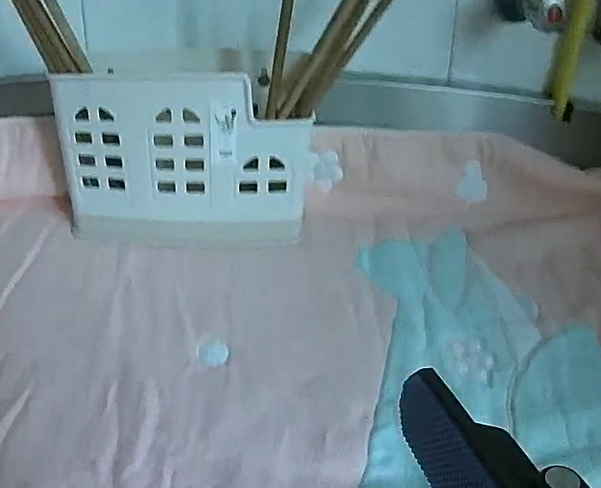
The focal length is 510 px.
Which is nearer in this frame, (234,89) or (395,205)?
(234,89)

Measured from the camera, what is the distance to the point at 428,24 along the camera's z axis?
419mm

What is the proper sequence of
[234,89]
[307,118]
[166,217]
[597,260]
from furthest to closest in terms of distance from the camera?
[597,260]
[166,217]
[307,118]
[234,89]

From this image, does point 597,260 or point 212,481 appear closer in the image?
point 212,481

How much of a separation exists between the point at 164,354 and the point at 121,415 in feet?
0.173

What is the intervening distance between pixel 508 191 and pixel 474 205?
0.037 meters

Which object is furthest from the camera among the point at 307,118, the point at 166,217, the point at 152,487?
the point at 166,217

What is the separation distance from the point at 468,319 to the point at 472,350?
3.1cm

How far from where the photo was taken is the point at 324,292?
0.373 meters

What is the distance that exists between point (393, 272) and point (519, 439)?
0.169 m

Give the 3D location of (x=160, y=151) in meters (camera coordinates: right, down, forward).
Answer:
(-0.100, -0.067, 0.355)

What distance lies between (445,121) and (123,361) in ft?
1.100

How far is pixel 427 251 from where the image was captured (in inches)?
16.87

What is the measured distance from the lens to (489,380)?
0.313 meters

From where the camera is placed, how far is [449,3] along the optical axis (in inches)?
16.10

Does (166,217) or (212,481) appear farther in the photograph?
(166,217)

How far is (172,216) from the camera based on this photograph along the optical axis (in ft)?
1.267

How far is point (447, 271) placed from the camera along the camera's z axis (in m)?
0.408

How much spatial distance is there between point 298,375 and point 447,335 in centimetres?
11.3

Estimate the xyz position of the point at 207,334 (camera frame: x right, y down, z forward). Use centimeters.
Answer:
(-6.0, 5.9, 32.6)

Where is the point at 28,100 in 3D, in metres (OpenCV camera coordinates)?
(-0.239, -0.130, 0.399)

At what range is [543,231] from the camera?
0.448 meters

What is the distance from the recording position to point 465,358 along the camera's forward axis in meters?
0.329
